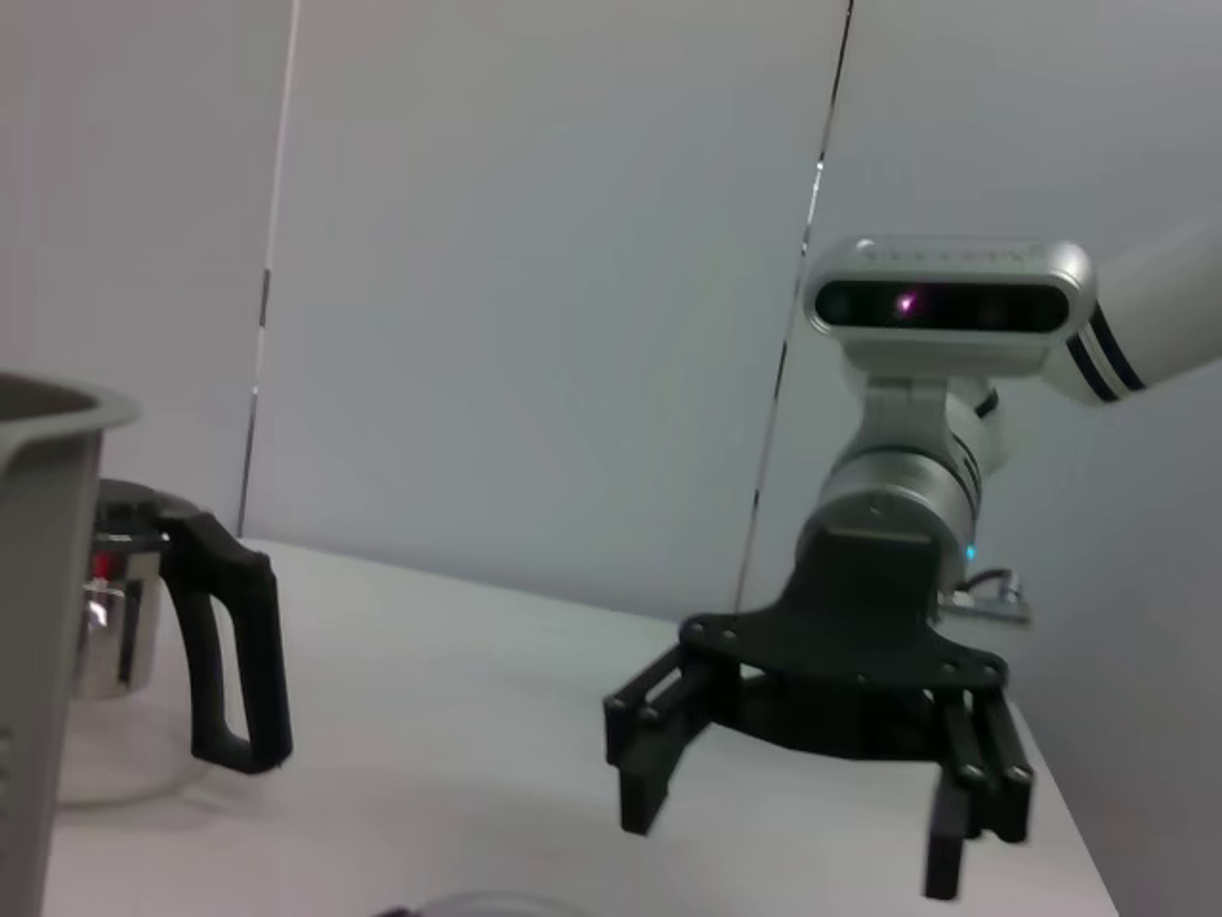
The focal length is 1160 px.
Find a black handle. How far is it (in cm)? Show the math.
Pixel: (205, 568)
Endpoints: (208, 514), (252, 772)
Size in pixels = sqrt((252 - 208)^2 + (772 - 514)^2) = 262 px
Actual size: about 10.8 cm
Distance from the camera = focal length * actual size / size in pixels = 1160 * 10.8 / 262 = 47.8 cm
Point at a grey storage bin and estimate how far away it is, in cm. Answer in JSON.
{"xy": [52, 421], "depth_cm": 25.7}
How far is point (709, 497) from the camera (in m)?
0.856
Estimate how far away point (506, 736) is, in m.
0.609
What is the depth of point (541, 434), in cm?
86.3
